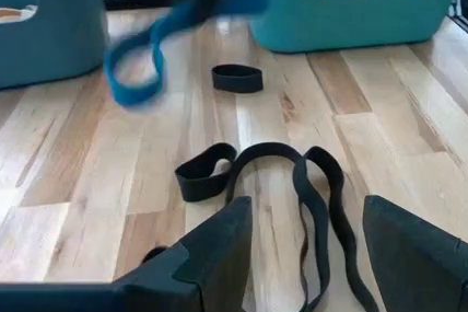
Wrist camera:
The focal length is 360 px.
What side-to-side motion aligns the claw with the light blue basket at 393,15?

116 mm to the right

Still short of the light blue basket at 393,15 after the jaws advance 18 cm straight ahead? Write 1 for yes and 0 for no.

1

